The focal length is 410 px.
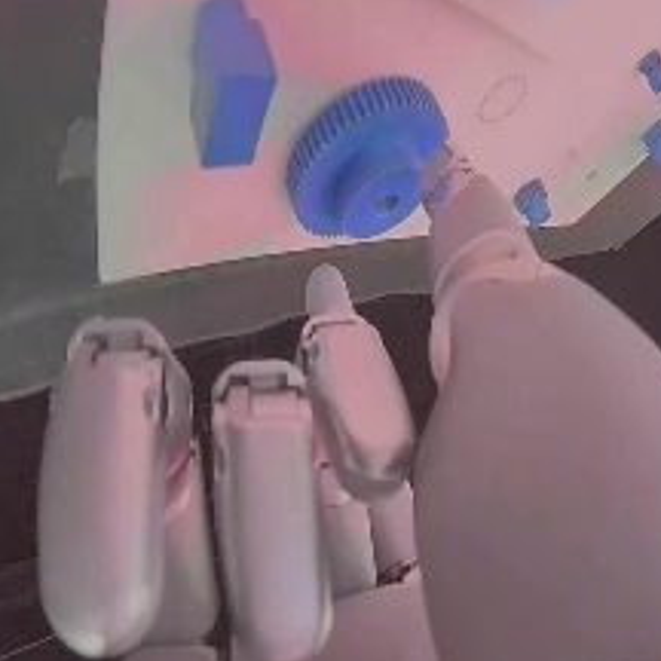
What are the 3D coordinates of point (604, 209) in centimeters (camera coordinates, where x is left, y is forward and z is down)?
(-28.9, 36.9, -10.9)

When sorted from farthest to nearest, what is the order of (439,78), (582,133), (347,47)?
(582,133) > (439,78) > (347,47)

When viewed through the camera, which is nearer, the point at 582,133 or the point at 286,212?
the point at 286,212

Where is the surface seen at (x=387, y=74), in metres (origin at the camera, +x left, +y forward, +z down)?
(-0.015, 0.120, -0.064)

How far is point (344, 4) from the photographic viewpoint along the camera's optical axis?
0.307 feet

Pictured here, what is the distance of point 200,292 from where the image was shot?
18.8cm

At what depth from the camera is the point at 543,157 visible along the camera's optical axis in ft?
0.693

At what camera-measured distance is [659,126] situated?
8.98 inches

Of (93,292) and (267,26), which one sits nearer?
(267,26)

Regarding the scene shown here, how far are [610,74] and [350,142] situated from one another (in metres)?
0.146

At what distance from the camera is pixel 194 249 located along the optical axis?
0.155 meters

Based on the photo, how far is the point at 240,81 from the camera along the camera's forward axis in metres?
0.073

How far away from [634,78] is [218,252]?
0.225m

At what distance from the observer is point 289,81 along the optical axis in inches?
4.30

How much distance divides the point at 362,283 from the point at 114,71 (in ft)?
0.634

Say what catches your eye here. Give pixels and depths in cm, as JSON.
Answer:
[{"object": "blue block", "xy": [227, 78], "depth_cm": 7.2}]

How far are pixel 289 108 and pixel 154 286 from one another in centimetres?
8.6

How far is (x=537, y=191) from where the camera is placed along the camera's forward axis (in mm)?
229
